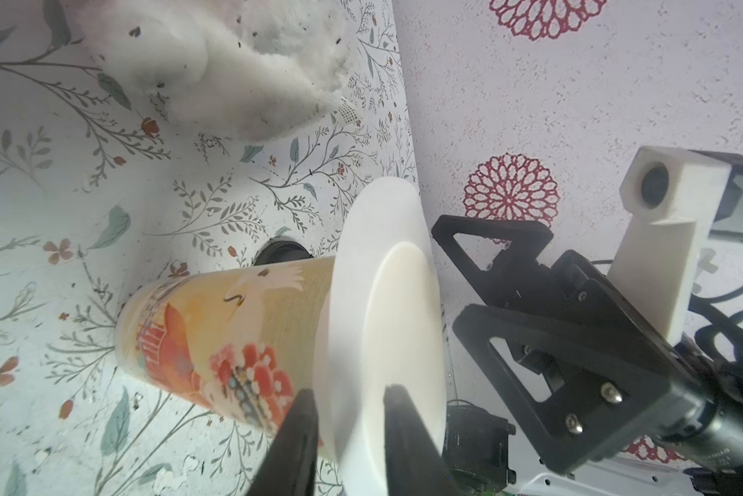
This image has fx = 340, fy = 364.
Input: Looking at the image, does the white plush dog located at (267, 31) sit to the right of the end effector? Write 1 for yes and 0 for no.
Output: 0
Input: how far ahead of the gripper tips is the white plush dog along its axis
Tell me briefly.
Output: 12.0 cm or so.
Input: Camera frame question: should the TCP go up or down to point at the white plush dog? Answer in a sentence.
Output: Move up in the image.
